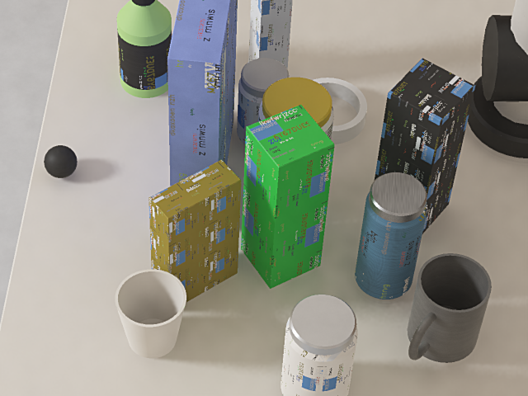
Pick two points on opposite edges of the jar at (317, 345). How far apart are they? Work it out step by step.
Physical size ~ 7.1 cm
Endpoints: (285, 343), (355, 349)
Apparent size = sqrt((355 - 285)**2 + (349 - 343)**2) = 70 px
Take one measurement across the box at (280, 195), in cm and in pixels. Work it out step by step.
Physical size ~ 9.4 cm
Endpoints: (244, 194), (328, 198)
Apparent size = sqrt((328 - 244)**2 + (198 - 194)**2) = 84 px
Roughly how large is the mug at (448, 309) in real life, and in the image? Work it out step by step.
Physical size ~ 12.1 cm
Endpoints: (438, 361), (460, 255)
Apparent size = sqrt((460 - 438)**2 + (361 - 255)**2) = 108 px
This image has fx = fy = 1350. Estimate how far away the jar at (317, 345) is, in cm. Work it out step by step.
Distance from the camera = focal length * physical size / apparent size = 1350 * 7.1 / 70 = 136.9 cm
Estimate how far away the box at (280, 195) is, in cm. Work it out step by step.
Distance from the camera = focal length * physical size / apparent size = 1350 * 9.4 / 84 = 151.1 cm
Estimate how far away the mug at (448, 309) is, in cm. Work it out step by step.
Distance from the camera = focal length * physical size / apparent size = 1350 * 12.1 / 108 = 151.2 cm
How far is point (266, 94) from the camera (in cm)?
153.2
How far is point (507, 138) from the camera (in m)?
1.66
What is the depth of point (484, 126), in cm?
167.2
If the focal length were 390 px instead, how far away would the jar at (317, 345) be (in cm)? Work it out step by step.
Distance from the camera = focal length * physical size / apparent size = 390 * 7.1 / 70 = 39.6 cm
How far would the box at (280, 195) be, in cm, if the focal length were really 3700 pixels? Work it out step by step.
Distance from the camera = focal length * physical size / apparent size = 3700 * 9.4 / 84 = 414.0 cm
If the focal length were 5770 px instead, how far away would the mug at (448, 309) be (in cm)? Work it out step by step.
Distance from the camera = focal length * physical size / apparent size = 5770 * 12.1 / 108 = 646.5 cm
